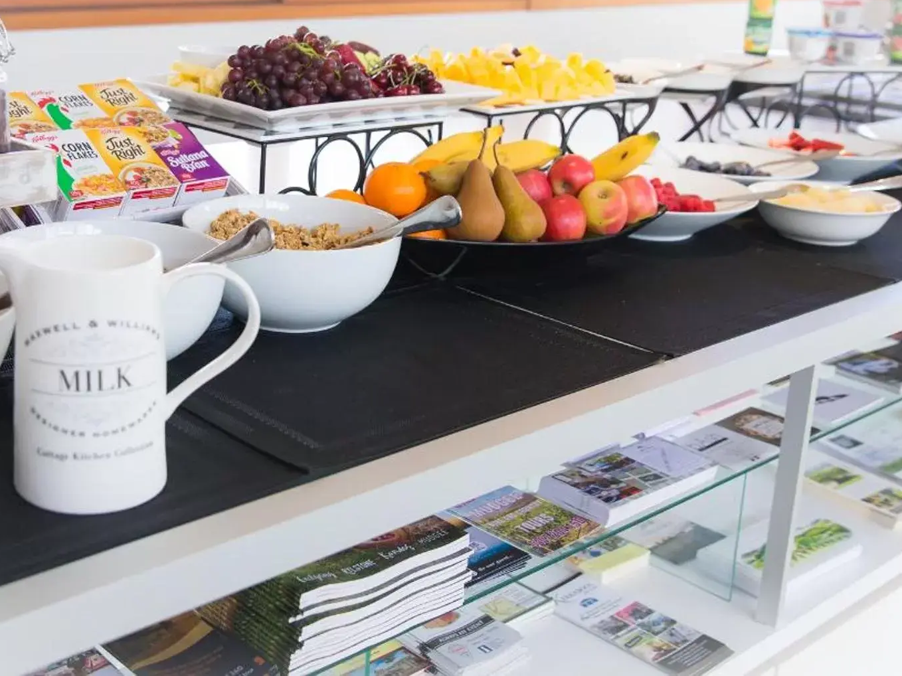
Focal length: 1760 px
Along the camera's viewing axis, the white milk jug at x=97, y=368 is 1095 mm out.
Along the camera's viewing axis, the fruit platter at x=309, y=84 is 1952 mm out.
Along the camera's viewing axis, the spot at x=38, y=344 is 1095 mm out.
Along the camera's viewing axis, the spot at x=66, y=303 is 1081 mm out.
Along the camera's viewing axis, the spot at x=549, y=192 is 1731 mm out.
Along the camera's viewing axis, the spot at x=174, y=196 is 1588 mm out.
